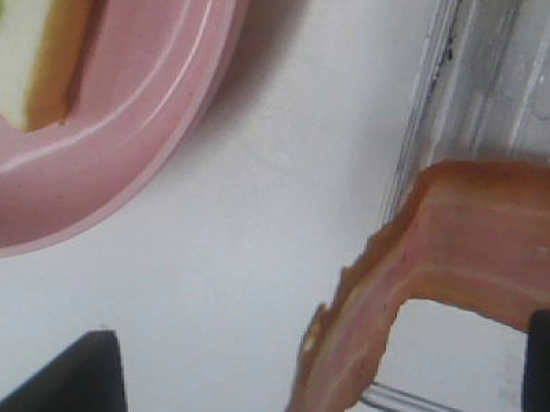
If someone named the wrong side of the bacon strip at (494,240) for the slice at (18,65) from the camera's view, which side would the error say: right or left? right
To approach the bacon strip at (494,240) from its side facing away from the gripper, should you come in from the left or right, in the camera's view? right
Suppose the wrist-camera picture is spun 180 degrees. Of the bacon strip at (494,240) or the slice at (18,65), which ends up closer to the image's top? the bacon strip
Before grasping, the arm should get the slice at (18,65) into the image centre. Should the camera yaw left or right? left
